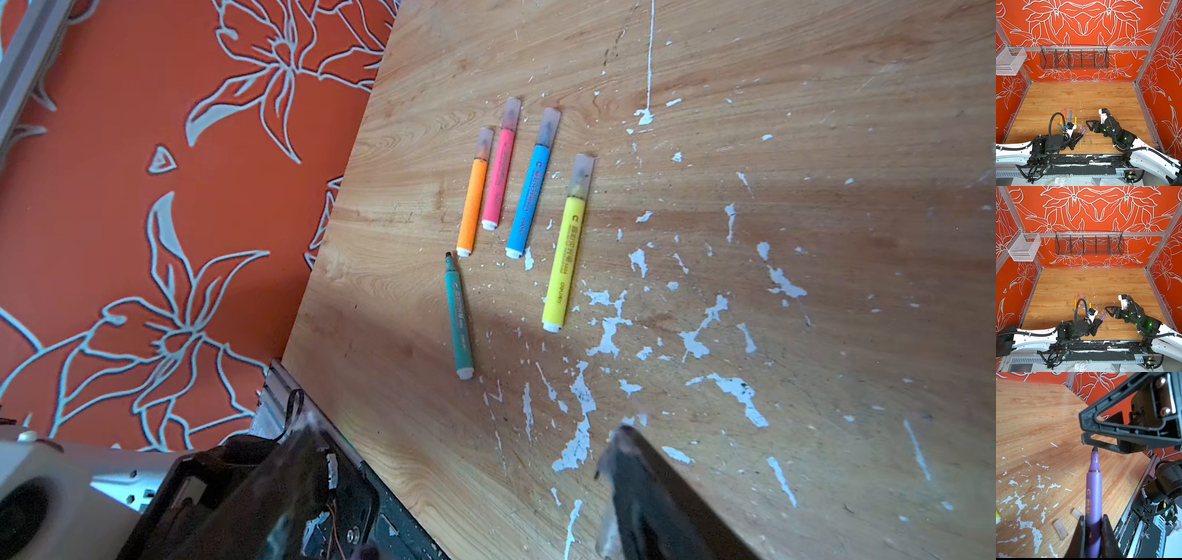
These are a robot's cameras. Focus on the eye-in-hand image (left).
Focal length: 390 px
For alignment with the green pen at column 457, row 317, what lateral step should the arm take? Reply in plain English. Something like 0.002 metres left.
